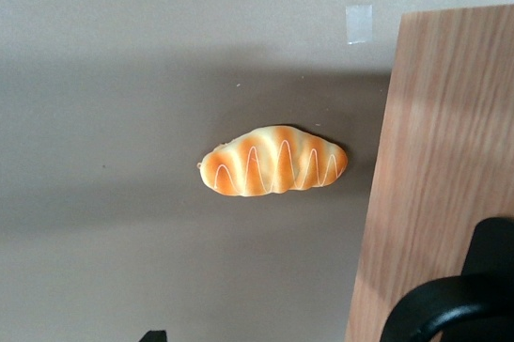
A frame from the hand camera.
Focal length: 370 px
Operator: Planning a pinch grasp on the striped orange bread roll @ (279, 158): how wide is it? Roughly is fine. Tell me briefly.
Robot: roughly 59 millimetres
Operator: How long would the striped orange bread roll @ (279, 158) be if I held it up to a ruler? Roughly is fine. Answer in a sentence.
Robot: I'd put the striped orange bread roll @ (279, 158) at 132 millimetres.
